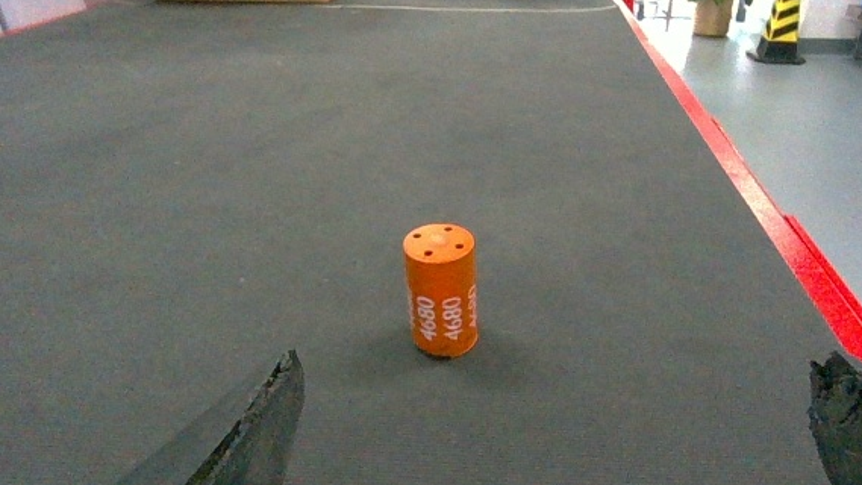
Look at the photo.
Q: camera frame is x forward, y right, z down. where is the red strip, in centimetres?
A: (42.2, 25.5, 8.6)
